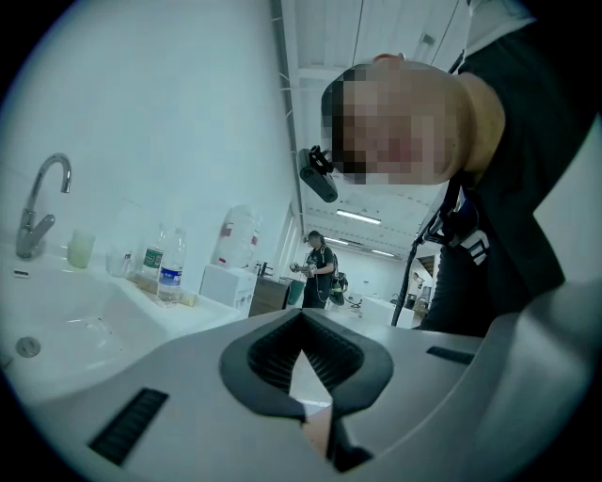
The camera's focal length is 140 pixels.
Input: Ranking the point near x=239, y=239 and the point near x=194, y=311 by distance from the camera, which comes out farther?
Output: point near x=239, y=239
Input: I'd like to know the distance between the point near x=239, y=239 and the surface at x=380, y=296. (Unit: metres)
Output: 5.27
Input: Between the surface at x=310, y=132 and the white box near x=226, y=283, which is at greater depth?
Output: surface at x=310, y=132
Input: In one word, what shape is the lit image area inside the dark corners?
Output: Round
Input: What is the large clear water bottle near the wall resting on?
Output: A white box-shaped object
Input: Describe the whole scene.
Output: A wide-angle view shows a white room with a sink and faucet on the left, with bottles and cups along its edge. A person with a blurred-out face leans in from the right, wearing a device on their head, and another person stands in the background. A dark gripper is in the foreground, and long lights hang on the ceiling.
